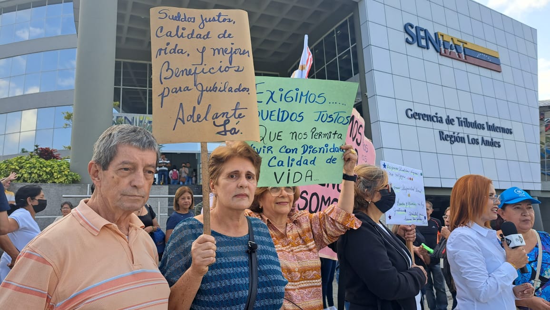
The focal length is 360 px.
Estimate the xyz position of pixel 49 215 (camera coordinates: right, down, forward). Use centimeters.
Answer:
(-553, 148, 889)

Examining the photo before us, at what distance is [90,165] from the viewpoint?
61.7 inches

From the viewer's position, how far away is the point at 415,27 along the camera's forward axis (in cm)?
1816

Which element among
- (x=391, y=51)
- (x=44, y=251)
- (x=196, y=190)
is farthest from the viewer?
(x=391, y=51)

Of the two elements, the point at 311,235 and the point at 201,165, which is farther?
the point at 311,235

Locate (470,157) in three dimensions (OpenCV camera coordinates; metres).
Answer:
(10.02, 0.15, 18.56)

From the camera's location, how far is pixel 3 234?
3.69m

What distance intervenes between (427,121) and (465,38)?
19.8 feet

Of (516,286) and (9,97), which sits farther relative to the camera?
(9,97)

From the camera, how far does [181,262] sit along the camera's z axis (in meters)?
1.76

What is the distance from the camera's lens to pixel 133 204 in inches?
60.2

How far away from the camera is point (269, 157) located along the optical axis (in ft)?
8.25

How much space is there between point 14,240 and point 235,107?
147 inches

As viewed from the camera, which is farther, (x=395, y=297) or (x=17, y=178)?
(x=17, y=178)

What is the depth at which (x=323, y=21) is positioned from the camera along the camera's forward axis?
20.1 m

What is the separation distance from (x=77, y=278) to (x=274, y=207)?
59.2 inches

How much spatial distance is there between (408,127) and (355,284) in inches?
612

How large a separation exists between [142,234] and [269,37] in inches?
826

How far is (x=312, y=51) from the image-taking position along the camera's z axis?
71.9 ft

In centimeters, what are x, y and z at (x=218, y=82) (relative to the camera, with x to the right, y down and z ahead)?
(-30, -38, 190)

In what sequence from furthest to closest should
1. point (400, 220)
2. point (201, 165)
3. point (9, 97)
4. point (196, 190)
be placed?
point (9, 97) → point (196, 190) → point (400, 220) → point (201, 165)

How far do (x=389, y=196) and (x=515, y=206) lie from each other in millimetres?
1317

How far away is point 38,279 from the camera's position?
1.23 metres
